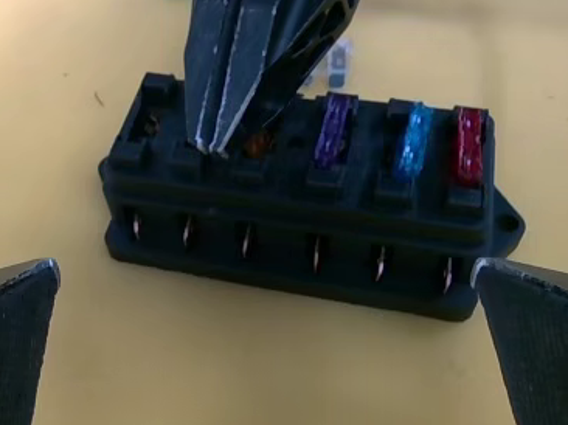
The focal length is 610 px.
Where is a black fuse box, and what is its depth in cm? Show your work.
Pixel: (349, 233)
Opposite edges: (109, 154), (523, 228)
Apparent size = √((523 − 109)² + (228 − 154)²) = 421 px
Real size ≈ 10.5 cm
Distance = focal length × real size / apparent size = 610 × 10.5 / 421 = 15.2 cm
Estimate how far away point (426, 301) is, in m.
0.15
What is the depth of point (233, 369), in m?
0.14
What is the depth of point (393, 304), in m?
0.15
